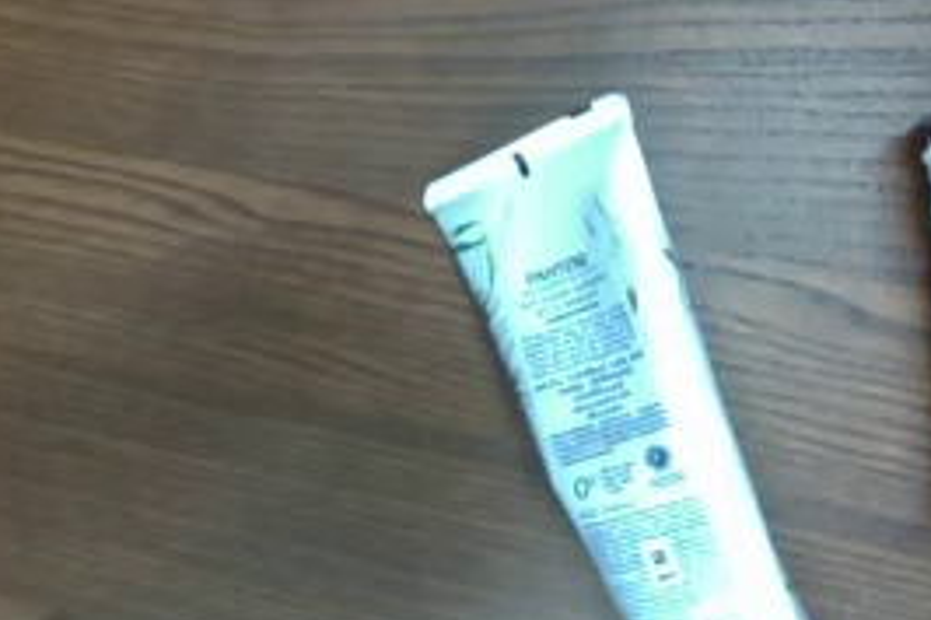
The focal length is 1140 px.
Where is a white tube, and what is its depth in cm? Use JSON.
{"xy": [544, 211], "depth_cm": 34.8}
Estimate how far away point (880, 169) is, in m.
0.359
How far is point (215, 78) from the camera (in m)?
0.389
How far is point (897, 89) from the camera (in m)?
0.357
